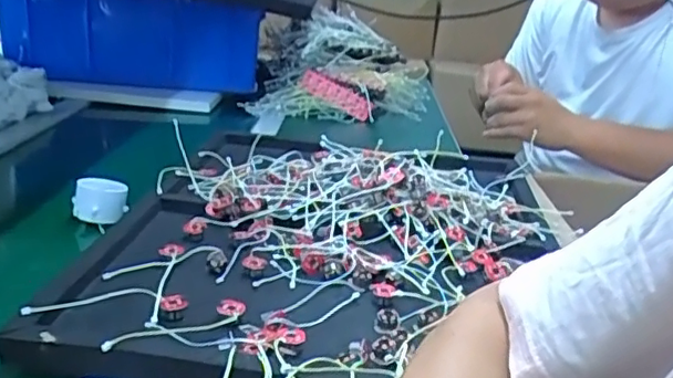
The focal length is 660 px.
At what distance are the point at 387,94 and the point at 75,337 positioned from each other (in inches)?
33.82

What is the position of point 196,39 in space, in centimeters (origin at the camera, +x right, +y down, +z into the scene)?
(-26.5, -28.4, 124.8)

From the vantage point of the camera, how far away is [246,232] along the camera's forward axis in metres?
0.63

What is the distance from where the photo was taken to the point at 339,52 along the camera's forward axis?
1.21 m

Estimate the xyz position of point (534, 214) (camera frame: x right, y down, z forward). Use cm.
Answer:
(22.1, 2.9, 73.6)

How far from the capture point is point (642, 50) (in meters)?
1.04

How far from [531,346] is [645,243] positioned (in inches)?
2.79

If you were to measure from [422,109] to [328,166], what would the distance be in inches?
23.00

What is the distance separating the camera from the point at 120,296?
483mm

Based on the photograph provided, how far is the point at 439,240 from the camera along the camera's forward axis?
643 mm

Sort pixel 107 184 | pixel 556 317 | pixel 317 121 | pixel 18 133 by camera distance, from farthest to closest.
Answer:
pixel 317 121
pixel 18 133
pixel 107 184
pixel 556 317

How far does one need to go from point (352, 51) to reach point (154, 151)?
1.391 ft

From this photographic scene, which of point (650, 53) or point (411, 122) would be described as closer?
point (650, 53)

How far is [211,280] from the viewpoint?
0.56m

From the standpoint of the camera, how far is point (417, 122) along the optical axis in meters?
1.24

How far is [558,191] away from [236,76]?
754 mm

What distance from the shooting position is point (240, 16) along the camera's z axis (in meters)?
1.23

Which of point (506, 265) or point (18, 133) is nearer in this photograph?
point (506, 265)

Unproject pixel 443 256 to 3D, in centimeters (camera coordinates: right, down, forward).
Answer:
(10.0, 6.4, 61.8)

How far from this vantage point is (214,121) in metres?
1.18

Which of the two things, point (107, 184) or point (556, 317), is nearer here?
point (556, 317)

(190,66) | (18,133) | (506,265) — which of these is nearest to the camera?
(506,265)

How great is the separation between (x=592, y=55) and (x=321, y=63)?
0.48 metres
